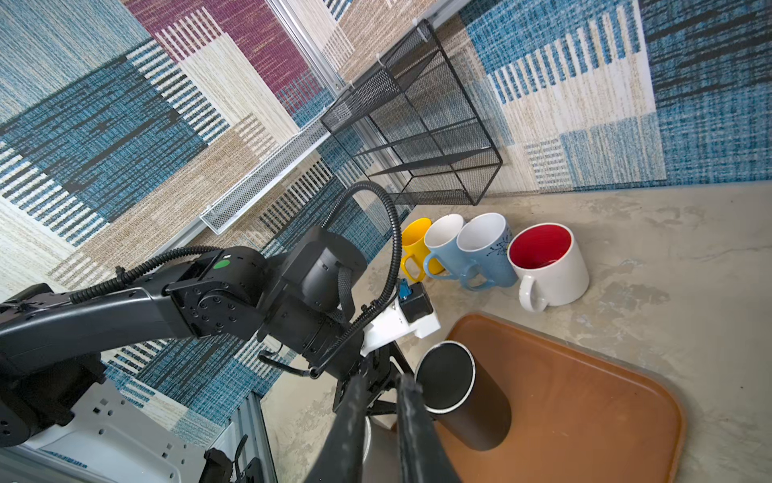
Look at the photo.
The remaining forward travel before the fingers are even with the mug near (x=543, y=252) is 0.298 metres.
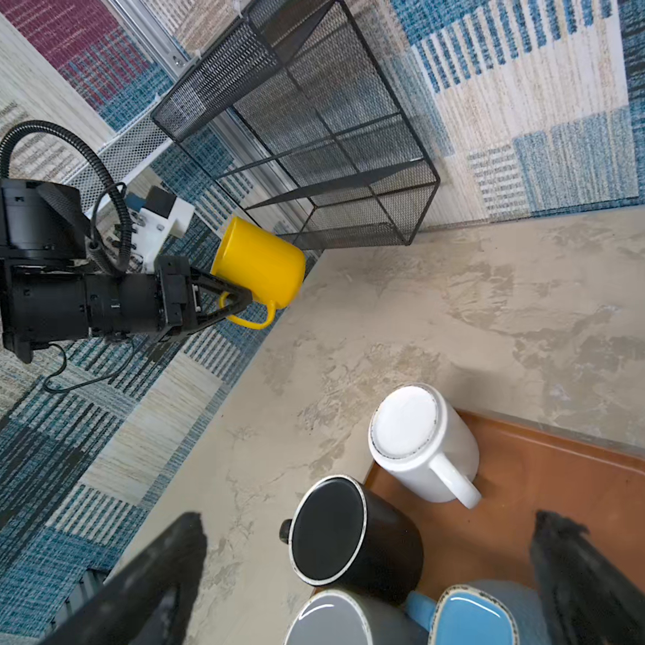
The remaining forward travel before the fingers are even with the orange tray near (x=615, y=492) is 0.141 metres.
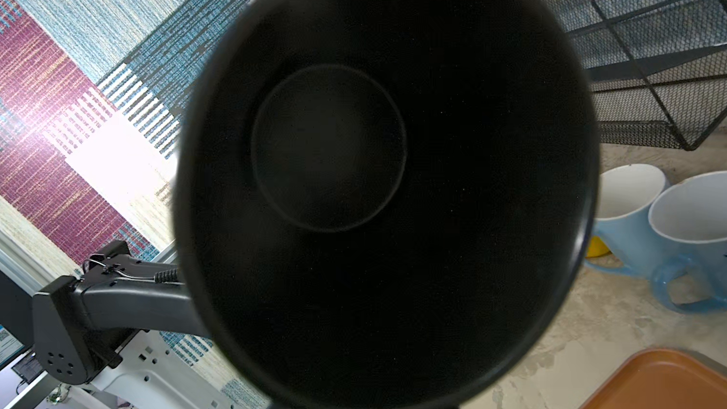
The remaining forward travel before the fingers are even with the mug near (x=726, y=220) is 0.189 metres.
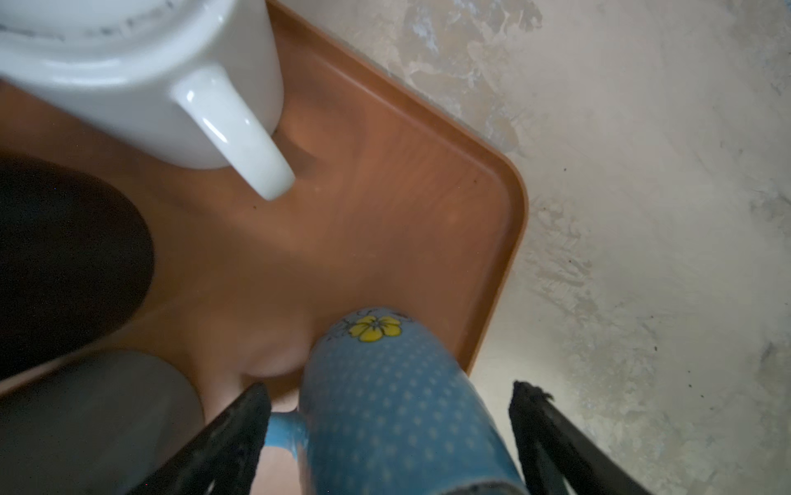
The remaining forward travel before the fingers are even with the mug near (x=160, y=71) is 0.023 metres.
